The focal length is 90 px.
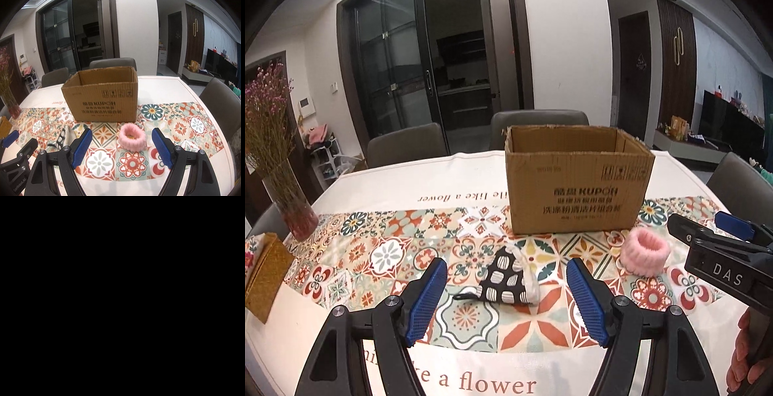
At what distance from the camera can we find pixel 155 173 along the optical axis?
0.585ft

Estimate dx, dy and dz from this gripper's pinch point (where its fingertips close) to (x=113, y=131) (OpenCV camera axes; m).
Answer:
(-0.029, 0.053, 0.166)

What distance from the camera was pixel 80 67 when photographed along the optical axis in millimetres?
1471

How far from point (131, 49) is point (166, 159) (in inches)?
55.04

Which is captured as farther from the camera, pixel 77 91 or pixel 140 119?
pixel 140 119

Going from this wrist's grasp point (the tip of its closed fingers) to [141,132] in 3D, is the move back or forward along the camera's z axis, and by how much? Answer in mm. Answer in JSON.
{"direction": "forward", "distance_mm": 100}

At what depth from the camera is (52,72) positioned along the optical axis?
63.8cm

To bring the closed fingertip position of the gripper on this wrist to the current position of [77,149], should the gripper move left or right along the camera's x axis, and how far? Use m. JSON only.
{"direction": "left", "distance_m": 0.042}

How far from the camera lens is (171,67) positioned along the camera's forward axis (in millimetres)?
2700

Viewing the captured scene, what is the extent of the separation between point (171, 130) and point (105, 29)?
1605 millimetres

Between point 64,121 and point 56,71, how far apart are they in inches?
22.90

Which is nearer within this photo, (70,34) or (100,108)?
(100,108)

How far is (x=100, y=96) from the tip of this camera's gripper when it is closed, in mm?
144

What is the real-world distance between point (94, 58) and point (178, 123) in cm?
341.8

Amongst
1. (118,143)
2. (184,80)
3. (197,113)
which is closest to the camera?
(118,143)

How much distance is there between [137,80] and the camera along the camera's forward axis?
9.15 inches

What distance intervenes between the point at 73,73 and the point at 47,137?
158.7 centimetres

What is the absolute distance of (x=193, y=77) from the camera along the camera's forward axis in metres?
1.723

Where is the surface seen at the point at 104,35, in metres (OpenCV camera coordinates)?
(-0.281, -1.114, 1.204)

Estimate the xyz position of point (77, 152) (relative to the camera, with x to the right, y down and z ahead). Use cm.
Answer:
(-4.1, 4.5, 7.1)

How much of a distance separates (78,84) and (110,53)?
4.157ft

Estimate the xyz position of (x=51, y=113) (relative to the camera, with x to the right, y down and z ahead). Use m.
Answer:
(-0.364, 0.047, 0.378)

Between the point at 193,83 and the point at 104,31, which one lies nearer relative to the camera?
the point at 104,31

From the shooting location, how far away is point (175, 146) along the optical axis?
0.072 metres

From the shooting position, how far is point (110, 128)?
0.994 ft

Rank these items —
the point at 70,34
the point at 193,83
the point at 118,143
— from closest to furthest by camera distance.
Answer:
the point at 118,143 < the point at 70,34 < the point at 193,83

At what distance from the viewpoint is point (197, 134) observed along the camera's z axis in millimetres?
241
